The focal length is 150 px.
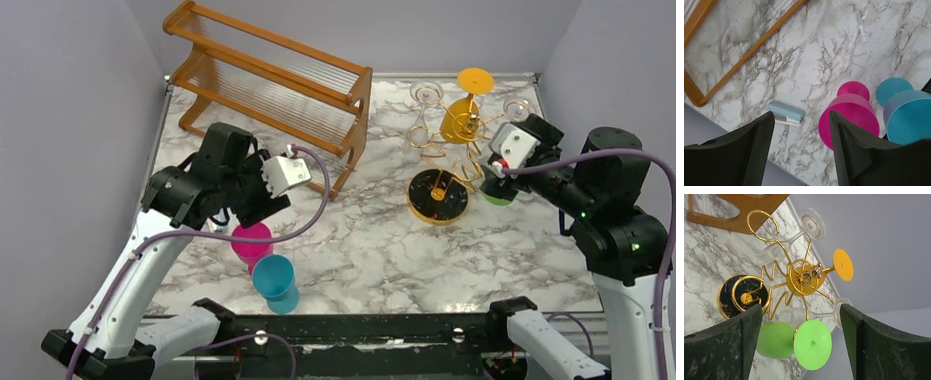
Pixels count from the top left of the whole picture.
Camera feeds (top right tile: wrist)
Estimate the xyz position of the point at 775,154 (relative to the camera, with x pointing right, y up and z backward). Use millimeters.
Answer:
(-108, -189, -485)

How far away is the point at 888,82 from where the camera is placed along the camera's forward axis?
326mm

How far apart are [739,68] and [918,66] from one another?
44.5 centimetres

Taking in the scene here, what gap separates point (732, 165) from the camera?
66mm

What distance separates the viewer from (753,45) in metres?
0.403

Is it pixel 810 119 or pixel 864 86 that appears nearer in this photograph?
pixel 864 86

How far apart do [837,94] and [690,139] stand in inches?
19.73

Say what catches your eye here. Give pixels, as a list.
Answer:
- magenta plastic wine glass [859, 113]

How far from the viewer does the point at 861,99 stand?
0.722 feet

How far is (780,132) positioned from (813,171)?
15.6 centimetres

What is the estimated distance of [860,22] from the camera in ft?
1.025

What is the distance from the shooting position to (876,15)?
0.300m

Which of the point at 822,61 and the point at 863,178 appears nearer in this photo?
the point at 863,178

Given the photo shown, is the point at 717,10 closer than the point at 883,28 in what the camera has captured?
No

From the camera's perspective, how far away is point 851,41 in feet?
1.074

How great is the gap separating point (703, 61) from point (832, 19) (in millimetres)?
412

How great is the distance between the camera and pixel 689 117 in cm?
56.3

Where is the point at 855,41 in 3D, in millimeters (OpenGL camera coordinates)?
(101, 115, -325)
